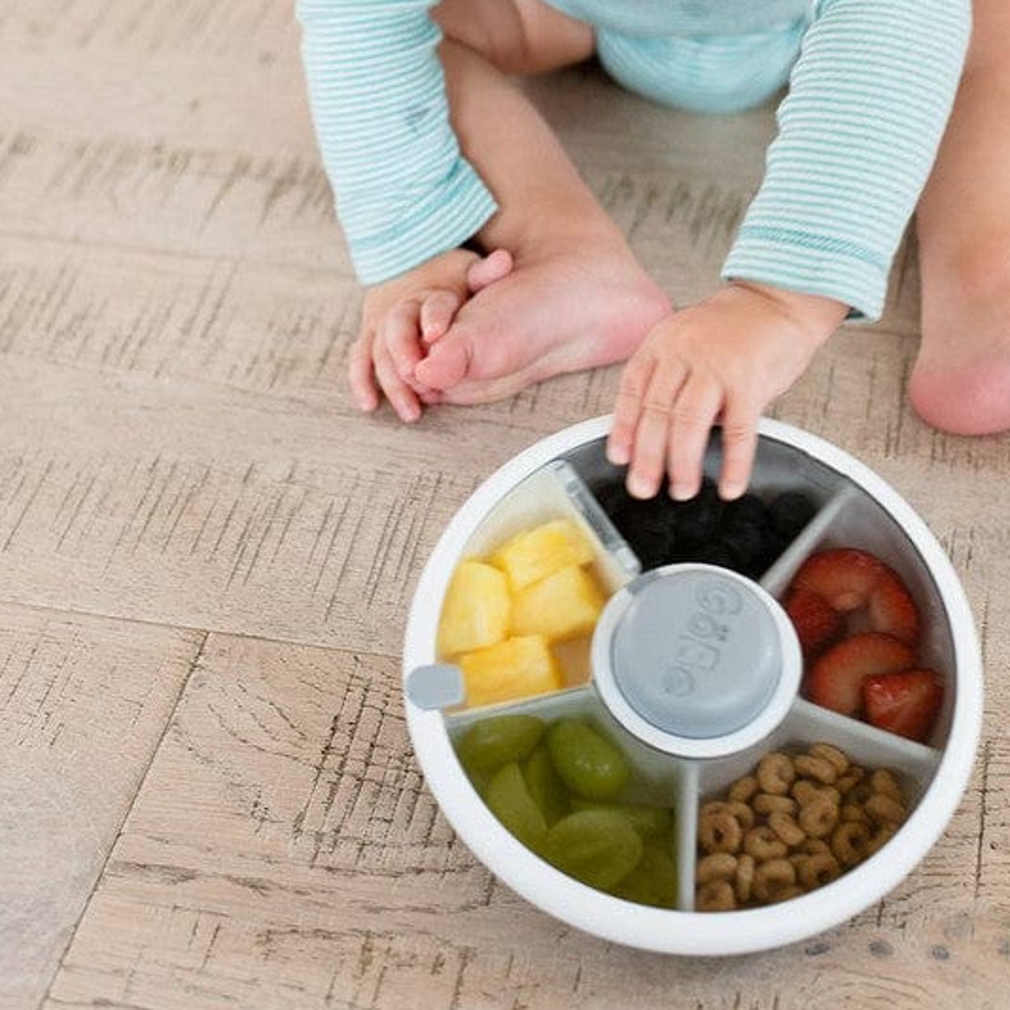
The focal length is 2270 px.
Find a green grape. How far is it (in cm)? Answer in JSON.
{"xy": [594, 848], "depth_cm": 85.0}
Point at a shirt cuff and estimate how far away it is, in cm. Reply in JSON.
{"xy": [812, 267], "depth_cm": 91.8}
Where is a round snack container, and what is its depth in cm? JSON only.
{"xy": [698, 678], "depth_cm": 85.9}
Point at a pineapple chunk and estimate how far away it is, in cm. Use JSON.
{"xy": [509, 670], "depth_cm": 89.0}
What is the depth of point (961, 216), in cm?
107.0
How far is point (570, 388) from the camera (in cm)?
106.1
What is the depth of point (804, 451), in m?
0.934
